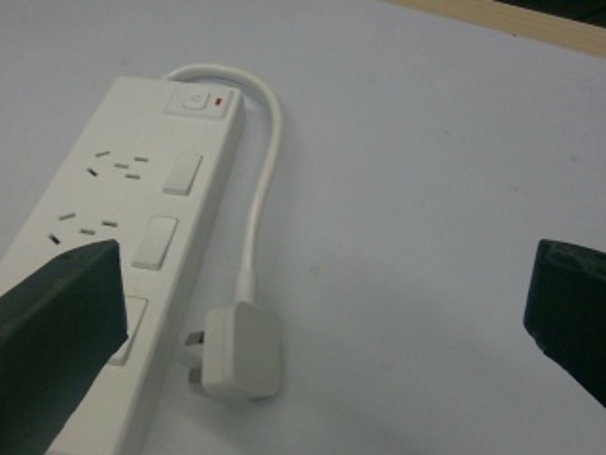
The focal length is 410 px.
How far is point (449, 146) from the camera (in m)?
0.267
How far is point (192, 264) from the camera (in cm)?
20.5
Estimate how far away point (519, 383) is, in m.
0.186
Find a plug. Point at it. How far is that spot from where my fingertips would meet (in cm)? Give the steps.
Where the fingertips would meet: at (317, 251), depth: about 11.2 cm
Plug: at (237, 374), depth: about 15.5 cm
Ahead = object depth - fingertip depth = 15.5 - 11.2 = 4.3 cm
Right of the fingertips: about -2.7 cm
Down from the fingertips: about 4.9 cm
Total distance = sqrt(ahead^2 + right^2 + down^2) = sqrt(4.3^2 + (-2.7)^2 + 4.9^2) = 7.1 cm
